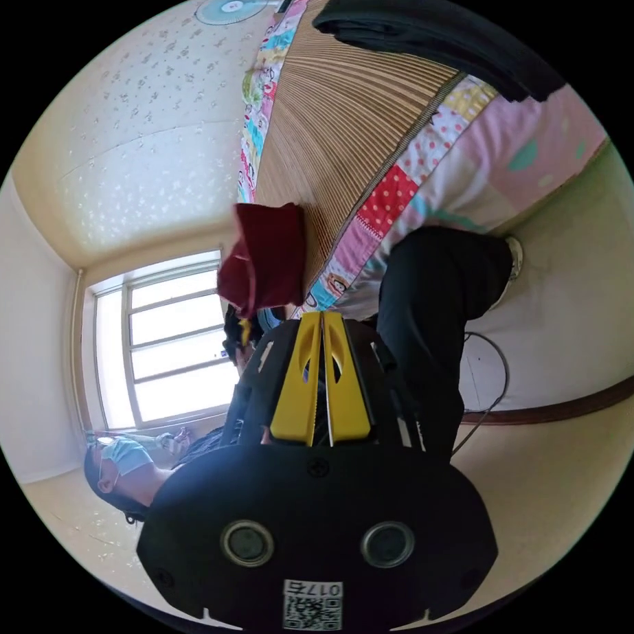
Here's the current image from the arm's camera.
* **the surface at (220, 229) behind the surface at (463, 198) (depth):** 1.63 m
